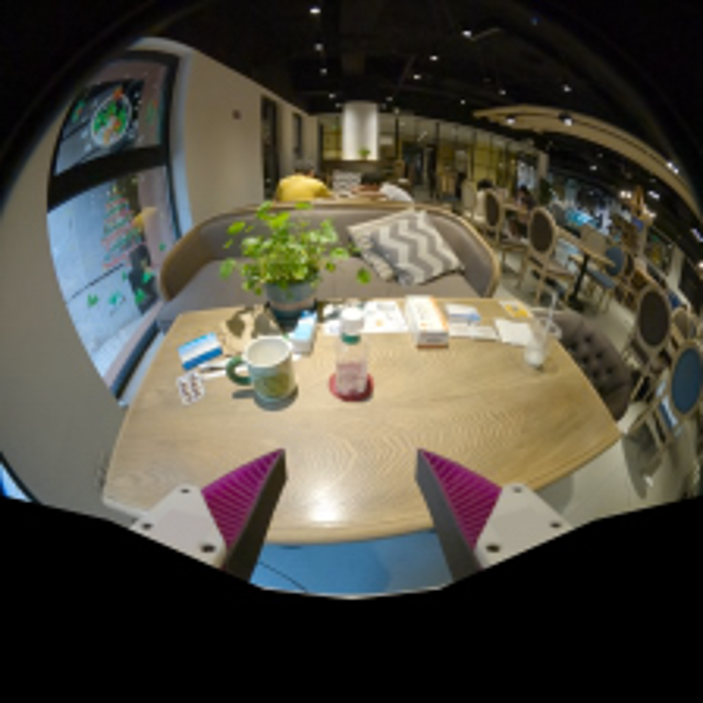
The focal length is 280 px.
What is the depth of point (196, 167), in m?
1.39
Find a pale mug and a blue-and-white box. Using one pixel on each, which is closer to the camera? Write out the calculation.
Pale mug: at (277, 368), depth ≈ 44.9 cm
Blue-and-white box: at (193, 353), depth ≈ 56.0 cm
Compare the depths: 44.9 < 56.0
Answer: pale mug
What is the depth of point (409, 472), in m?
0.39
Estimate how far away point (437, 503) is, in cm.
10.5
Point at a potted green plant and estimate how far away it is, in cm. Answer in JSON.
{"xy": [290, 262], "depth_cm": 57.6}
